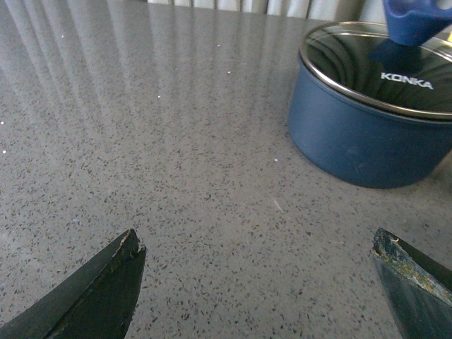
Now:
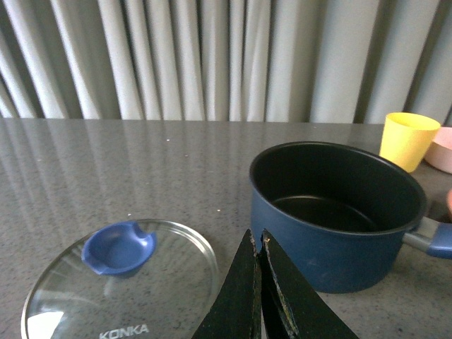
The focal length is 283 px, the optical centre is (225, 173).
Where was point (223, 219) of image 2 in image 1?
[256, 110]
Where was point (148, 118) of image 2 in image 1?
[177, 3]
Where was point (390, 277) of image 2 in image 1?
[425, 180]
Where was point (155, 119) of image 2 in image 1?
[184, 5]
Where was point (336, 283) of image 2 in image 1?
[371, 177]
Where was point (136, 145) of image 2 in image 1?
[164, 31]
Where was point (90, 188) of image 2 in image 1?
[118, 69]
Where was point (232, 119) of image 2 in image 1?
[270, 13]
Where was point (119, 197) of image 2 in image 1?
[148, 79]
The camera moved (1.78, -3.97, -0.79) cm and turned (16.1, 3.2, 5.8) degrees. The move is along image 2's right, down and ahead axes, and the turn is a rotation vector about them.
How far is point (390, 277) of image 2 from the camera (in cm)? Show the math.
Same point in image 1: (425, 180)
Lens distortion: small
Without the rotation = (425, 180) rotated by (-16.1, -3.2, -5.8) degrees = (413, 240)
Disparity in y = 240 - 277 = -37 px
Pixels from centre = 240 - 173 = 67 px
Depth = (focal length * move down - pixels from centre * move ahead) / disparity = (283 * (-3.97) - 67 * (-0.79)) / (-37) = (-1123.51 - (-52.93)) / (-37) = -1070.58 / (-37) = 28.9 cm
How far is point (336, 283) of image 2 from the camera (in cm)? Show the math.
Same point in image 1: (371, 177)
Lens distortion: small
Without the rotation = (371, 177) rotated by (-16.1, -3.2, -5.8) degrees = (360, 243)
Disparity in y = 243 - 283 = -40 px
Pixels from centre = 243 - 173 = 70 px
Depth = (focal length * move down - pixels from centre * move ahead) / disparity = (283 * (-3.97) - 70 * (-0.79)) / (-40) = (-1123.51 - (-55.3)) / (-40) = -1068.21 / (-40) = 26.7 cm
